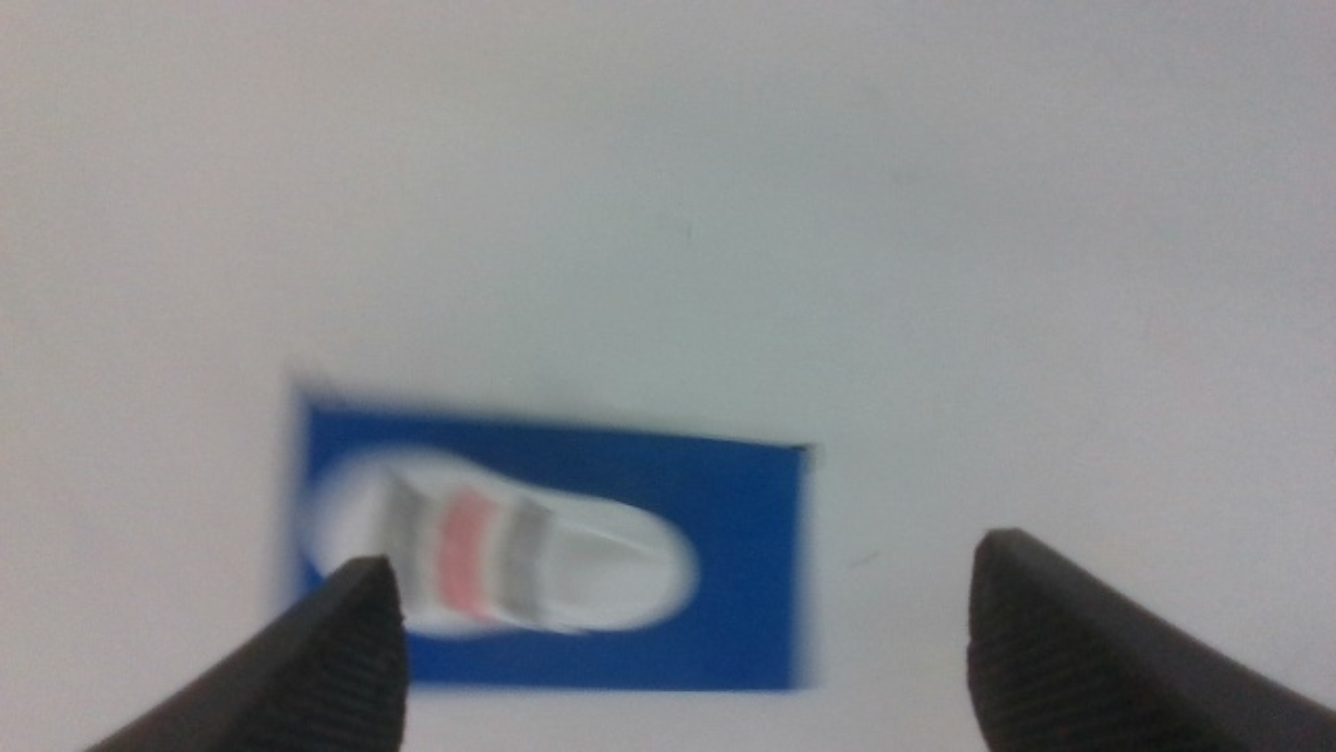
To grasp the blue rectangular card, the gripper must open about 10.0 centimetres.
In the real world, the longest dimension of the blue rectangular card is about 19.7 centimetres.
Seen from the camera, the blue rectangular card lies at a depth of 35.4 centimetres.
